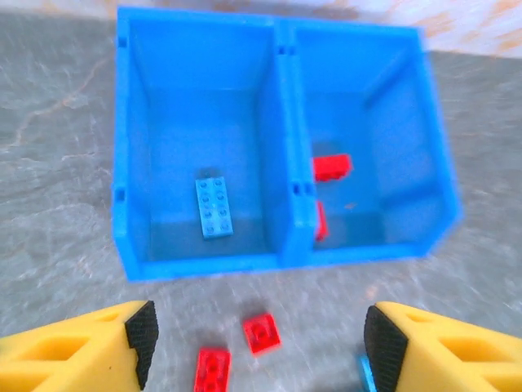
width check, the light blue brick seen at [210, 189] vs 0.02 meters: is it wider yes
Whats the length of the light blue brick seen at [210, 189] 0.06 meters
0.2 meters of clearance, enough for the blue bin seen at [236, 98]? no
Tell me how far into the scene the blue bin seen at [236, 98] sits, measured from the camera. 0.40 meters
